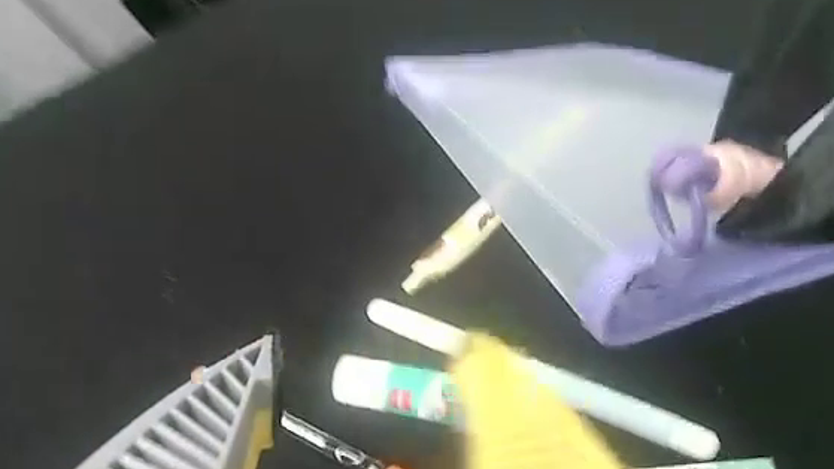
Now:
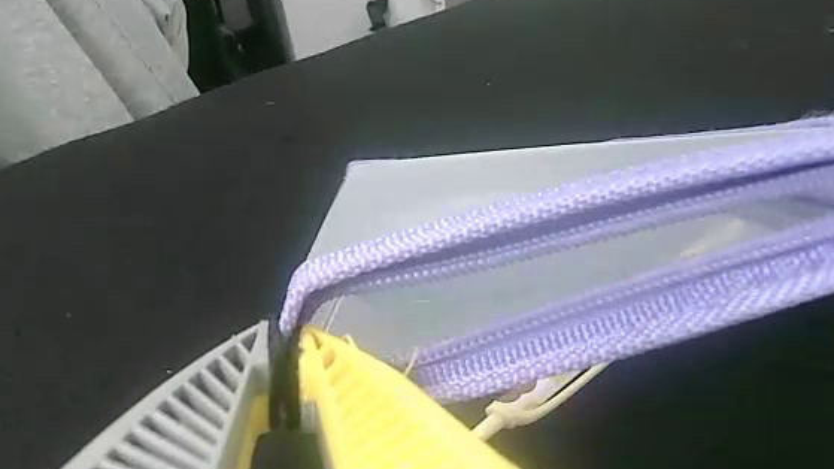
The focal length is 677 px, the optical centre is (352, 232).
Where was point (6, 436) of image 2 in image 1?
[58, 350]
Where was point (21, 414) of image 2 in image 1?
[65, 331]
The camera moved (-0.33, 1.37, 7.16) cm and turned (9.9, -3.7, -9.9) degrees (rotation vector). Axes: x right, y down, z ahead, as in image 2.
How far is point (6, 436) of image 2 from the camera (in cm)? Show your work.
In image 1: (58, 350)
Lens distortion: small
Corrected for the turn = (58, 350) rotated by (-9.9, 3.7, 9.9) degrees = (72, 420)
Shift in x = 72 - 6 = 66 px
Pixels from centre = 72 - 352 = -280 px
Depth = (focal length * move right - pixels from centre * move ahead) / shift = (677 * (-0.33) - (-280) * 7.16) / 66 = (-223.41 - (-2004.8)) / 66 = 1781.39 / 66 = 27.0 cm
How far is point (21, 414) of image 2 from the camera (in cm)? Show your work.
In image 1: (65, 331)
Lens distortion: small
Corrected for the turn = (65, 331) rotated by (-9.9, 3.7, 9.9) degrees = (84, 401)
Shift in x = 84 - 21 = 63 px
Pixels from centre = 84 - 352 = -268 px
Depth = (focal length * move right - pixels from centre * move ahead) / shift = (677 * (-0.33) - (-268) * 7.16) / 63 = (-223.41 - (-1918.88)) / 63 = 1695.47 / 63 = 26.9 cm
